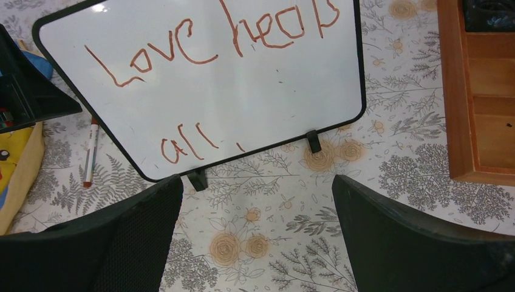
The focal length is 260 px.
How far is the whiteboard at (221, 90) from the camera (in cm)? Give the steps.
Actual size ≈ 31.5 cm
Edges: (73, 90), (364, 90)
Size in the image = 364 - 73 = 291 px
Distance from the camera = focal length · actual size / size in the image = 260 · 31.5 / 291 = 28.1 cm
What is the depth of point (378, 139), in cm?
34.3
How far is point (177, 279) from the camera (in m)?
0.332
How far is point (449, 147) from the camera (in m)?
0.320
